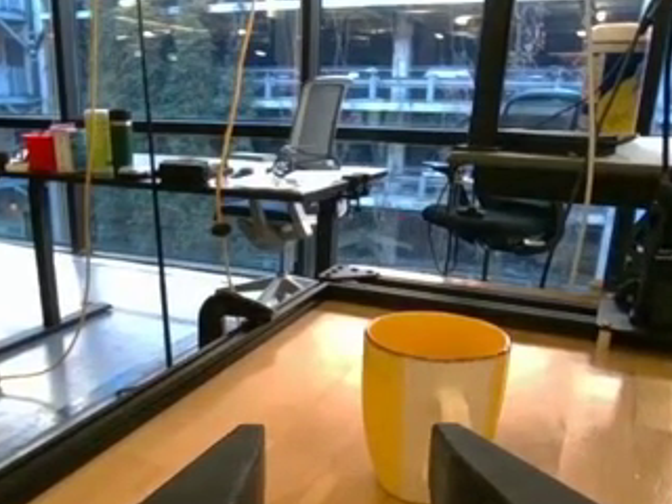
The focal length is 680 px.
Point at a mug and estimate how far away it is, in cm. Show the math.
Position in the image: (452, 374)
Edge pixels: (365, 404), (501, 412)
Apparent span = √((501 − 365)² + (412 − 404)²) = 136 px
True span ≈ 7.9 cm
Depth = focal length × true span / apparent span = 680 × 7.9 / 136 = 39.5 cm
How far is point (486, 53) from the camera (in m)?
1.165
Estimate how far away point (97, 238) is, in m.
3.863
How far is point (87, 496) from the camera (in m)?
0.425
